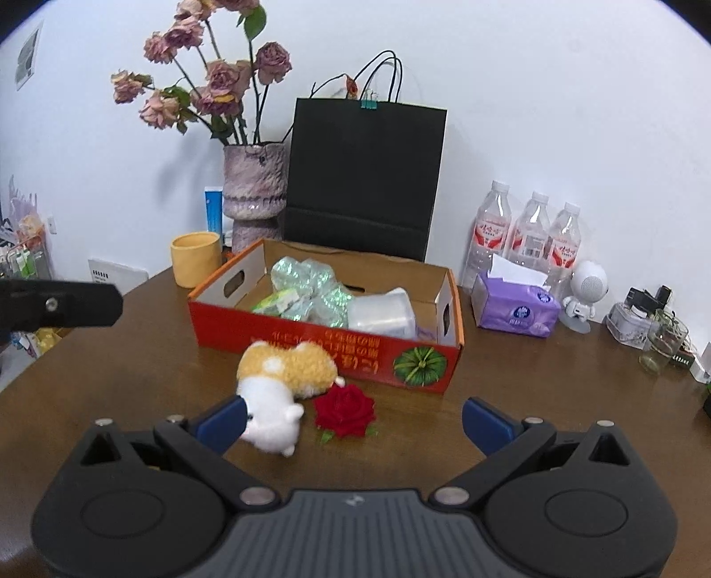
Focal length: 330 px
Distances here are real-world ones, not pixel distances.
The straight-line distance between the point at (415, 168) and the point at (401, 309) is 22.8 centimetres.
As far as I can tell, the point at (175, 66) is 56.5 centimetres from the camera.
The depth of the point at (473, 367) is 42.9 centimetres.
Relative to the camera, the point at (415, 168) sits at a depth of 46.8 centimetres.
